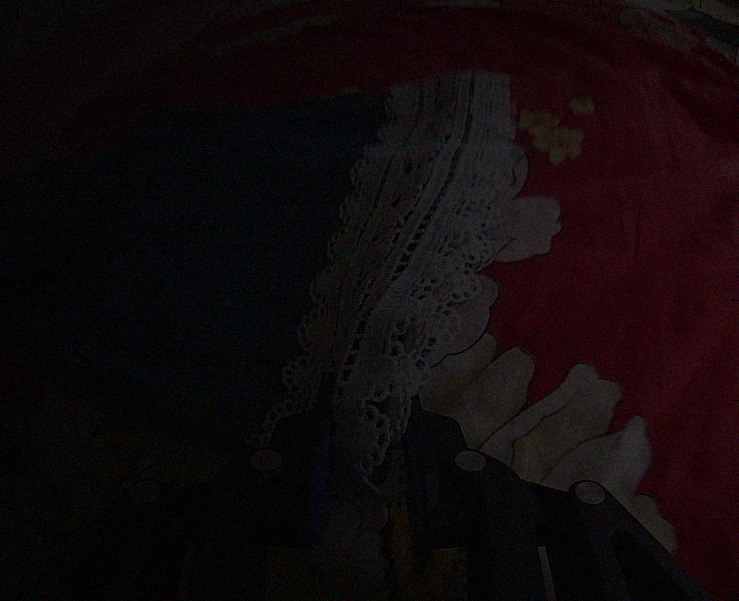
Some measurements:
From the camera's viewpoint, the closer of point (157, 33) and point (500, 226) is point (500, 226).
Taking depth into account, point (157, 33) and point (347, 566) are 1.006 m apart.
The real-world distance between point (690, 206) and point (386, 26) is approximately 0.363 m.
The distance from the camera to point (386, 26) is 0.361 m.
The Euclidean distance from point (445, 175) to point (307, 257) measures 0.068 m.
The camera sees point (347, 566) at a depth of 0.103 m.
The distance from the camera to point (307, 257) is 0.168 m.
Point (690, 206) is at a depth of 0.145 m.
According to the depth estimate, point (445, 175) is 0.156 m from the camera.
